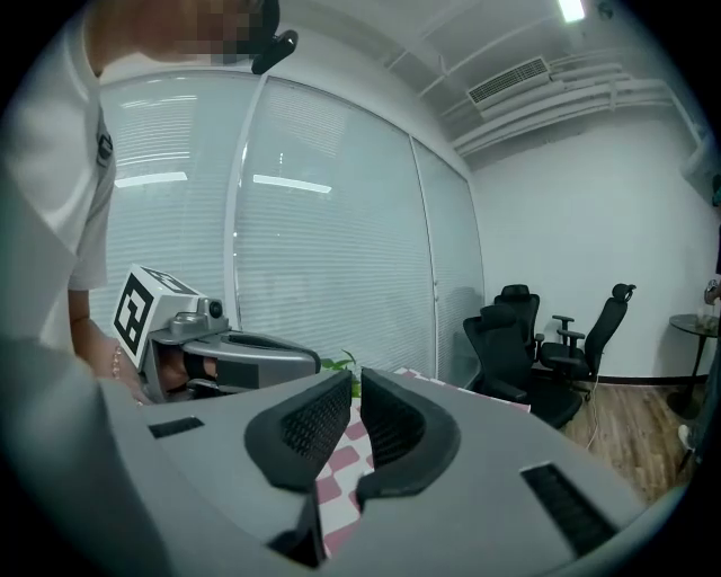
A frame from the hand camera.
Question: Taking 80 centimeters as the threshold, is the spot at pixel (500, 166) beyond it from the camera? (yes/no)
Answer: yes

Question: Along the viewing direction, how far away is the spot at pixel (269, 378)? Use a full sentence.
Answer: The spot at pixel (269, 378) has a depth from the camera of 10.8 centimeters.

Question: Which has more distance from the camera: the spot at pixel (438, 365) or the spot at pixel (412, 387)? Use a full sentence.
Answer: Measured from the camera, the farther of the spot at pixel (412, 387) and the spot at pixel (438, 365) is the spot at pixel (438, 365).

